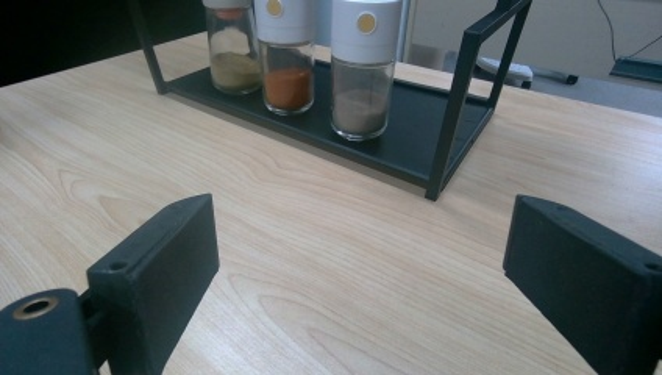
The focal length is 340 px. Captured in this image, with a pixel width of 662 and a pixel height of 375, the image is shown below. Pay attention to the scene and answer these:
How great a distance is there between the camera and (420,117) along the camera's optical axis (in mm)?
405

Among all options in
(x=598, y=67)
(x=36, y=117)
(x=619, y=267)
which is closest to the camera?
(x=619, y=267)

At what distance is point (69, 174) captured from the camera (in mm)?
324

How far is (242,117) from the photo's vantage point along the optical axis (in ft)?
1.360

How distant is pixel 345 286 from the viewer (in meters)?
0.232

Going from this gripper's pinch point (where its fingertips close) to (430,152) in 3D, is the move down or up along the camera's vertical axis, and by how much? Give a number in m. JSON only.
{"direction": "up", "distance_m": 0.042}

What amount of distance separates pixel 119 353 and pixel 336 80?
0.972ft

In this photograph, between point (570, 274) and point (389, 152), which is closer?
point (570, 274)

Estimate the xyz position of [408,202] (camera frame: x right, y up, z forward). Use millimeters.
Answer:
(68, -13, 299)

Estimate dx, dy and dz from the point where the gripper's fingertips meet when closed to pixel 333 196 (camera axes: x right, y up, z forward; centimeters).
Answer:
(-0.6, -0.1, 19.7)

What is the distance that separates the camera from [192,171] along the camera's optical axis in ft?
1.091

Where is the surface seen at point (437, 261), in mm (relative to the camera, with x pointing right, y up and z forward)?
(78, -54, 246)

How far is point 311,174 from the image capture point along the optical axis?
13.18 inches

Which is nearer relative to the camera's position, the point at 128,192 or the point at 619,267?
the point at 619,267

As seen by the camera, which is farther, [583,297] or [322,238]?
[322,238]

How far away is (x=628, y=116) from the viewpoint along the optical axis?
1.422 ft

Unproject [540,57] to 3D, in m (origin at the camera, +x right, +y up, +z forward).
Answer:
(0.878, 0.545, 1.407)

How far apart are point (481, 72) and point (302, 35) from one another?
89.94 inches

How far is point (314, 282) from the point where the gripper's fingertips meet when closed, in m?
0.134

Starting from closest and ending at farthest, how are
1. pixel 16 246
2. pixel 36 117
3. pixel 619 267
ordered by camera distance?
pixel 619 267 < pixel 16 246 < pixel 36 117

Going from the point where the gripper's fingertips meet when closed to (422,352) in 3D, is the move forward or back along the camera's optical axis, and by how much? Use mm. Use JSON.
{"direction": "forward", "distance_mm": 81}

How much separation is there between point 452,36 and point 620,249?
5.929ft

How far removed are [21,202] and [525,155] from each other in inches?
18.98

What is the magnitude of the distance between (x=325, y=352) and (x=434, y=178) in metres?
0.164

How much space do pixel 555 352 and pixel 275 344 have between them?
16.1 centimetres

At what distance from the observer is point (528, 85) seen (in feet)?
6.720

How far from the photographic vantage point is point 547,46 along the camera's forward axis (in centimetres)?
137.4
